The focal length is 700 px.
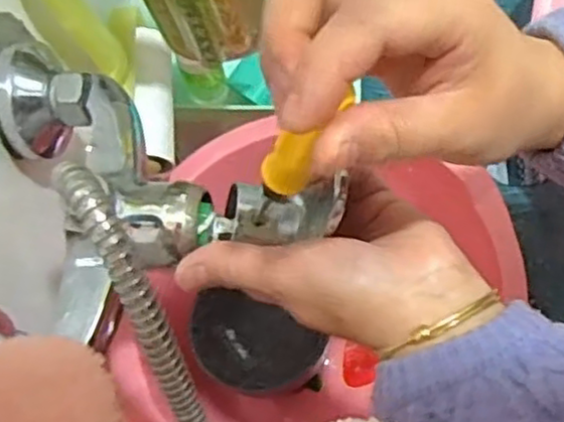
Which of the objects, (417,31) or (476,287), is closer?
(417,31)

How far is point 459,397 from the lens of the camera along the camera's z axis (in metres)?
0.260

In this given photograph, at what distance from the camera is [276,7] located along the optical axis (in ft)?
0.750

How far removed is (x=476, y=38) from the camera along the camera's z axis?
0.220 metres

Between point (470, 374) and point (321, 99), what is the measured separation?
12.5 cm

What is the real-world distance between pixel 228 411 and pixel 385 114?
39.2cm

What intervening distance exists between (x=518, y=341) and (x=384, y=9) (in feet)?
0.462

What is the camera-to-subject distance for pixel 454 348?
10.52 inches

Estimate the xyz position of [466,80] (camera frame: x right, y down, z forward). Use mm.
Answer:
(62, -44, 228)

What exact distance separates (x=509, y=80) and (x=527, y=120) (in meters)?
0.020

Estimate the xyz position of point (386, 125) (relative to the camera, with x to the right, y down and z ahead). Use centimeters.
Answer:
(3.4, -2.8, 22.5)

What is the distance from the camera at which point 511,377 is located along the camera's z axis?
0.838ft

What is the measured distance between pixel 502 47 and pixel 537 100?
0.031 m

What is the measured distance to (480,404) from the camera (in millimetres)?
254

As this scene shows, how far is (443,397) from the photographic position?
265 mm

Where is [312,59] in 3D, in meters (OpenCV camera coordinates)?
(0.010, -0.045, 0.211)

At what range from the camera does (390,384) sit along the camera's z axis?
27.8cm

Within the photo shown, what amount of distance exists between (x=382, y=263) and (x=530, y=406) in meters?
0.084

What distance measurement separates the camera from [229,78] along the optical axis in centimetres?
56.9
